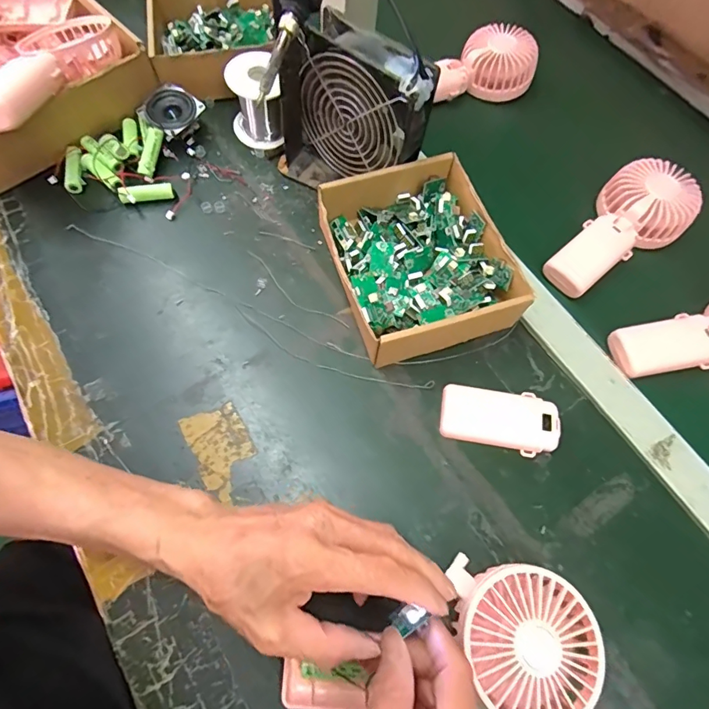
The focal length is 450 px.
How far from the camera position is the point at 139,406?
0.363 m

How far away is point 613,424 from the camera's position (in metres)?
0.377

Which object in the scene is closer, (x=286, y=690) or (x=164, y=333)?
(x=286, y=690)

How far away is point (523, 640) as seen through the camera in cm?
27.4

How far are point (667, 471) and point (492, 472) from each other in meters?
0.145

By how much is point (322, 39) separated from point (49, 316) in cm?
32.8

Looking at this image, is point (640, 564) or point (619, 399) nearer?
point (640, 564)

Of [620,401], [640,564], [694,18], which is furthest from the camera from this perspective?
[694,18]

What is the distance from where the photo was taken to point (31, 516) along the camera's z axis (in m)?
0.265

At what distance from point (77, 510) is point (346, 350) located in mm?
222

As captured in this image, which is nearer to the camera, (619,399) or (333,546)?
(333,546)

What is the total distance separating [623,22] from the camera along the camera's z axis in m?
0.577

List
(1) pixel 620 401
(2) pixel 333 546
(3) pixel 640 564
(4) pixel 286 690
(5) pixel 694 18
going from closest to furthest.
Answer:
1. (2) pixel 333 546
2. (4) pixel 286 690
3. (3) pixel 640 564
4. (1) pixel 620 401
5. (5) pixel 694 18

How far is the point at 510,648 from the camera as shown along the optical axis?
272 millimetres

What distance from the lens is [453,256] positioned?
40.4 centimetres

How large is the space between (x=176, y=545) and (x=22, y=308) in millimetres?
267

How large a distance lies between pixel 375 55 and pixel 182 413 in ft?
1.070

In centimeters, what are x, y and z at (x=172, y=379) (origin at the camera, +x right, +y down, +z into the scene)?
(-15.3, 2.1, 37.4)

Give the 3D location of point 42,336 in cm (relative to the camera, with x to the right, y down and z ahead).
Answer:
(-26.4, -1.6, 37.8)

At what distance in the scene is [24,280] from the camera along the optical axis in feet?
1.303

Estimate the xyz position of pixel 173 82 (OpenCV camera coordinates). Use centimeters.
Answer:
(-18.7, -28.0, 46.1)

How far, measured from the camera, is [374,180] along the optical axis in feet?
1.326
